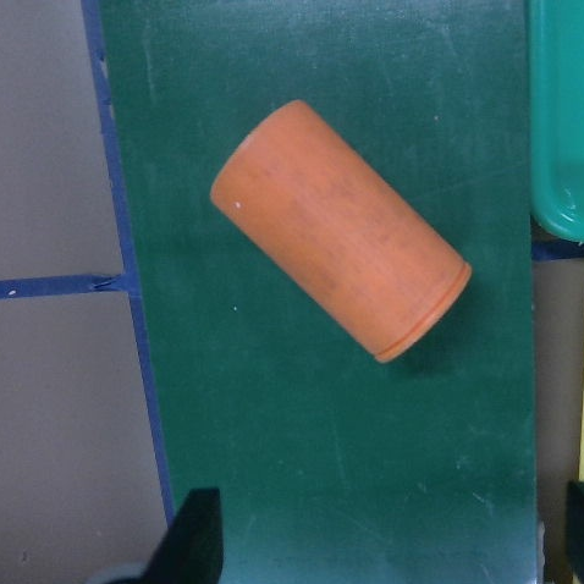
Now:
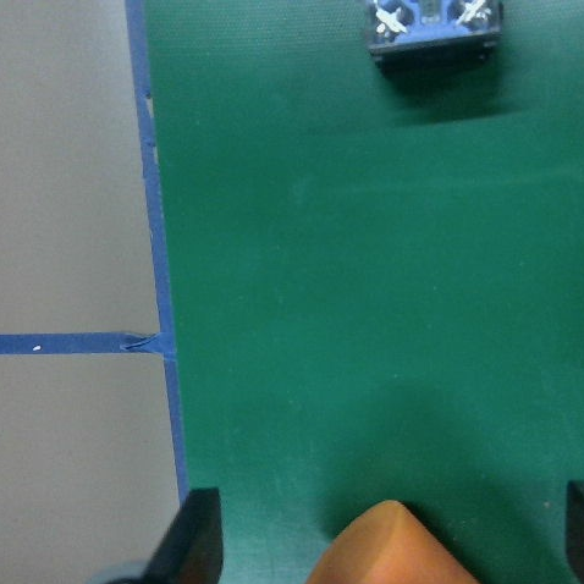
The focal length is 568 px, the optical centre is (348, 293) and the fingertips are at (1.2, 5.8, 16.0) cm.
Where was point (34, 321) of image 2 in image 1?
[8, 267]
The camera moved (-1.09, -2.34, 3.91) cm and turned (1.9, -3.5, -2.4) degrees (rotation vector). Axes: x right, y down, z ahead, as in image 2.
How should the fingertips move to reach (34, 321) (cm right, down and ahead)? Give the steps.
Match in image 1: (8, 267)
Lens distortion: small
Corrected for the turn = (8, 267) rotated by (-1.9, 3.5, 2.4) degrees = (55, 273)
Disparity in y = 273 - 321 = -48 px
Pixels from centre = 273 - 293 = -20 px
Depth = (focal length * move down - pixels from centre * move ahead) / disparity = (568 * (-2.34) - (-20) * 3.91) / (-48) = (-1329.12 - (-78.2)) / (-48) = -1250.92 / (-48) = 26.1 cm
Right of the camera = (x - centre x) * depth / focal length = (34 - 348) * 26.1 / 568 = -14.4 cm
Down from the camera = (y - centre y) * depth / focal length = (321 - 293) * 26.1 / 568 = 1.3 cm
From the fingertips = (right, down, depth) - fingertips = (-14.4, 1.3, 26.1) - (1.2, 5.8, 16.0) = (-15.6, -4.5, 10.1) cm
Would closing now pinch that exact spot? no
